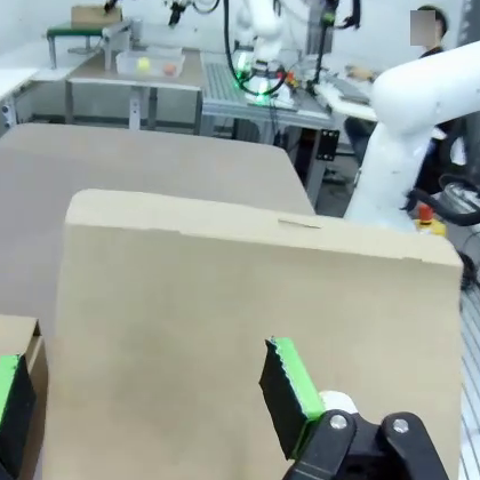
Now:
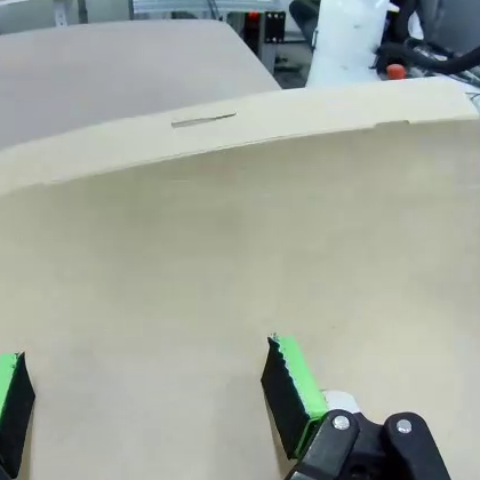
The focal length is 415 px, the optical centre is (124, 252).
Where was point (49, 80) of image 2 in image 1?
[130, 183]
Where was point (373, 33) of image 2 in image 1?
[407, 179]
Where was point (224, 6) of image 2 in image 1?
[284, 119]
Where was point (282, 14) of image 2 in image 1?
[337, 132]
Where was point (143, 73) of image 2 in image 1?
[208, 192]
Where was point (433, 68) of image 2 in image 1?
[451, 219]
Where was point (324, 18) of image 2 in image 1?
[368, 160]
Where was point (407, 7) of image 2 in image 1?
[454, 133]
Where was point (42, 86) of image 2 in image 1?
[124, 187]
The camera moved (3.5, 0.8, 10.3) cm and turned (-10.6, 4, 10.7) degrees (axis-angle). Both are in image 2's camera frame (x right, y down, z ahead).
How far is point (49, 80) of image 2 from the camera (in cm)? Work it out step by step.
Same point in image 1: (130, 183)
Lens distortion: too large to triangulate
Estimated depth ≈ 52.9 cm
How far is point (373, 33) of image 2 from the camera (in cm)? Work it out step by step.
Same point in image 1: (407, 179)
Lens distortion: too large to triangulate
Estimated depth ≈ 49.0 cm
